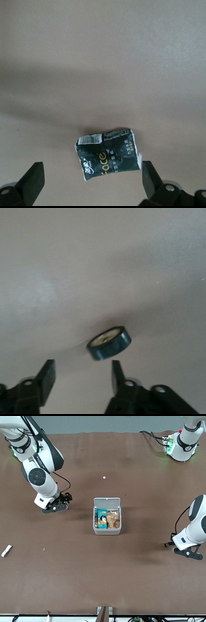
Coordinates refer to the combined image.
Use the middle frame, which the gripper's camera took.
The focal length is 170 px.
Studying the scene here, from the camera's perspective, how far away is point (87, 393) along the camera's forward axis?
256 mm

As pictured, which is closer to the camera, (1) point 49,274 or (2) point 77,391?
(1) point 49,274

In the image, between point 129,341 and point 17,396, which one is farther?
point 129,341

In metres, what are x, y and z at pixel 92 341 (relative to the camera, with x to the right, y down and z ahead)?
(-0.015, 0.042, 0.228)

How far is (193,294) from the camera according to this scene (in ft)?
0.743

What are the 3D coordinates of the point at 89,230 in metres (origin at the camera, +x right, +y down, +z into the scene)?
(-0.018, -0.102, 0.211)

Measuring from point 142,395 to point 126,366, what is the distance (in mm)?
140

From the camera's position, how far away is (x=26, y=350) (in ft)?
0.796

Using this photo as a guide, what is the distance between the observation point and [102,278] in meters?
0.222

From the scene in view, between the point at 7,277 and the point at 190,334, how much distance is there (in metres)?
0.265

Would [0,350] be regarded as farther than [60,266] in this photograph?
Yes

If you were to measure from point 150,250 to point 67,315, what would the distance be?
0.139 meters

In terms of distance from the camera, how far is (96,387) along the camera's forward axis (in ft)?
0.833

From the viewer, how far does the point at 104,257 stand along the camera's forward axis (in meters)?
0.217

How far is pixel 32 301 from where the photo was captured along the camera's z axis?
228mm

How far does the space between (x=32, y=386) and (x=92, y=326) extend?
134 mm

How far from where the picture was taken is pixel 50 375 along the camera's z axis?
0.142 m
